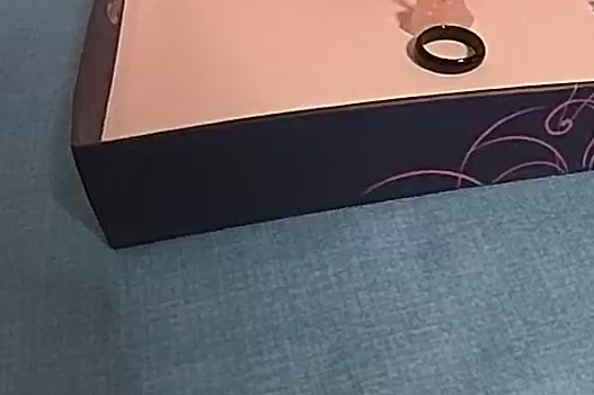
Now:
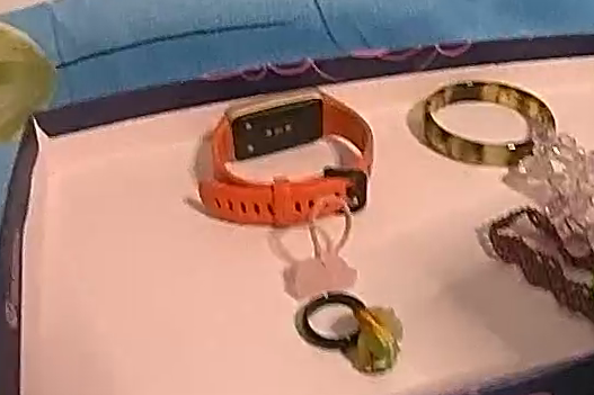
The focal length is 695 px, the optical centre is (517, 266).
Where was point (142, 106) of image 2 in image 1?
out of view
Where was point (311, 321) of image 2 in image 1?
[426, 46]
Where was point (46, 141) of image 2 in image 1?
out of view
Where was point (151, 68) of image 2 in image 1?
out of view
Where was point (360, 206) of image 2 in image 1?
out of view
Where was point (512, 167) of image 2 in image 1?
out of view
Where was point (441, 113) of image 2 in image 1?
out of view
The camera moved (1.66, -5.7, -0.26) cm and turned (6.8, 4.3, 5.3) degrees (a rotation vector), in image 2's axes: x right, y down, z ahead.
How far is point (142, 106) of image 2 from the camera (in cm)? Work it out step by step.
Same point in image 1: out of view, so can't triangulate
Depth by eye ~ 25.8 cm
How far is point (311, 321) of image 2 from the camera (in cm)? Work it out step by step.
Same point in image 1: (426, 46)
Lens distortion: too large to triangulate
Depth by eye ~ 21.7 cm
